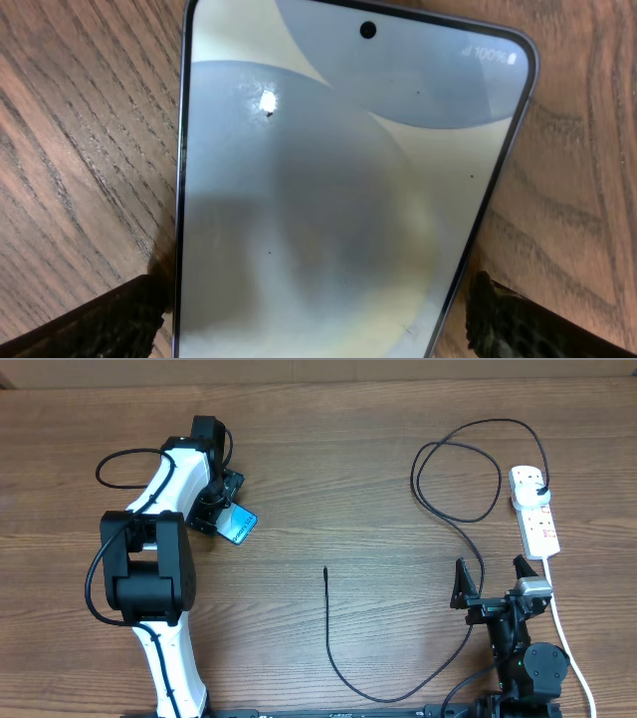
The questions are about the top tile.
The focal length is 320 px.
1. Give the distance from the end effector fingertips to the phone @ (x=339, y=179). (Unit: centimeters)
3.7
